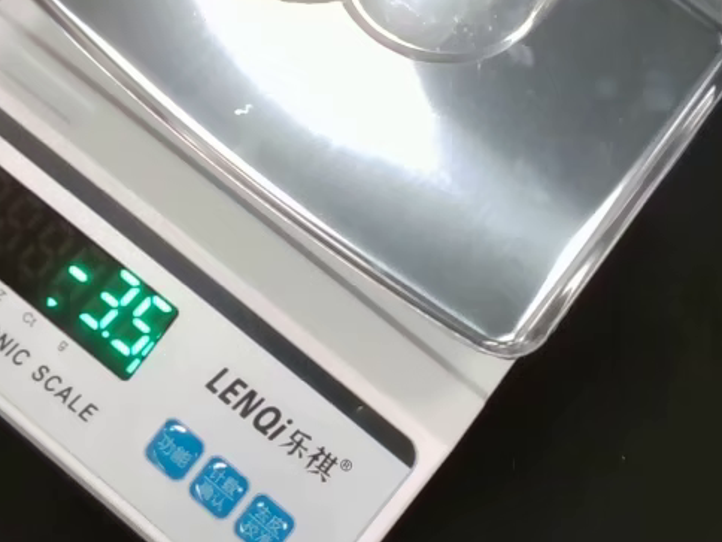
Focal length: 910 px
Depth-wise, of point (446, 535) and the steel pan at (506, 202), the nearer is the steel pan at (506, 202).
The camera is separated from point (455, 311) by 0.237 m.
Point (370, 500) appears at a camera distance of 0.244 m.
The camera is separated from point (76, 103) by 0.260 m.
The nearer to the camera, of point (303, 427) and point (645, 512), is point (303, 427).
